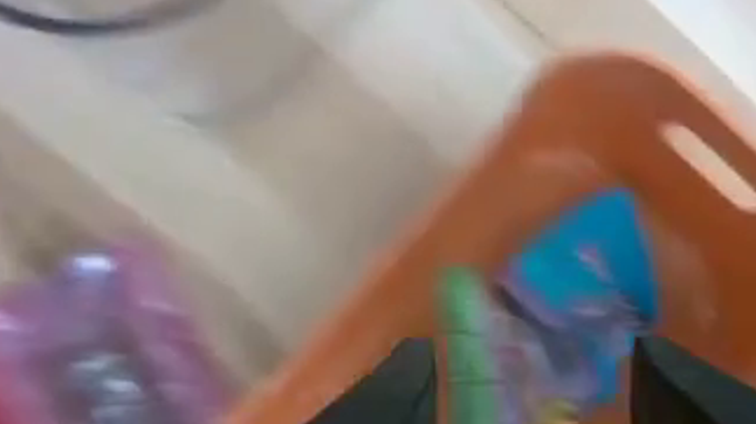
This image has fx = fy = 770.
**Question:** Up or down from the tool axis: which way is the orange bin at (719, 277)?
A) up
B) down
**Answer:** B)

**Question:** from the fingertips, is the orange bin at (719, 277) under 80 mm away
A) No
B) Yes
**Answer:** A)

